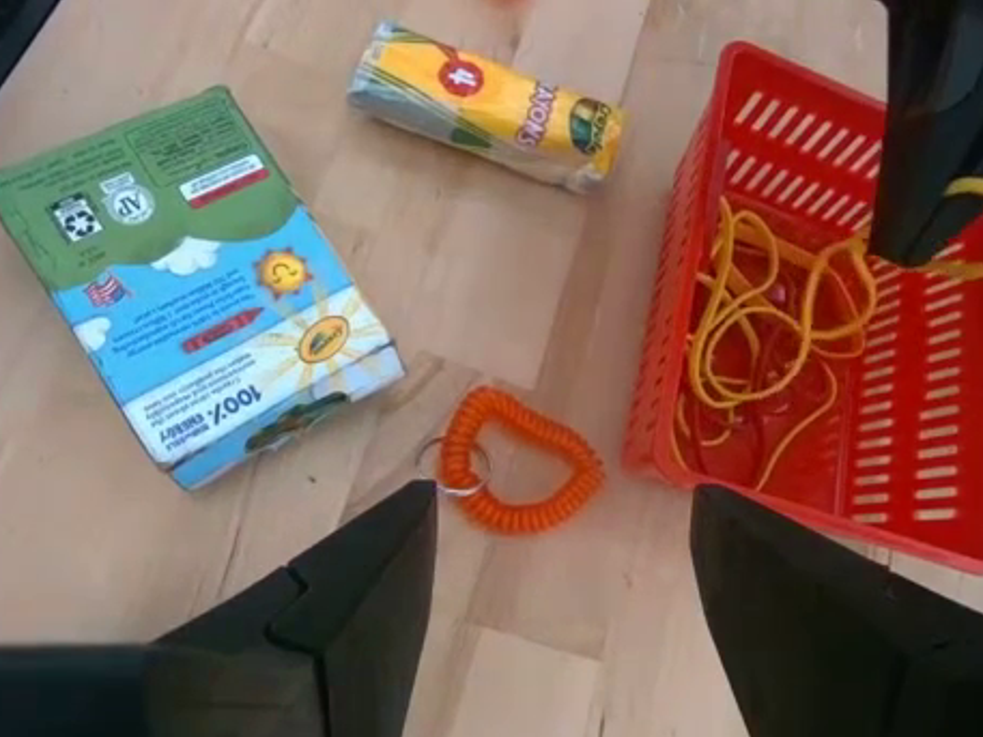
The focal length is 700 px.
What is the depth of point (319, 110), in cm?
25.1
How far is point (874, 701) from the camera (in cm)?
6.3
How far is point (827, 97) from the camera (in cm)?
24.1
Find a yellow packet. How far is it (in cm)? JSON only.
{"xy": [444, 93], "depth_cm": 23.6}
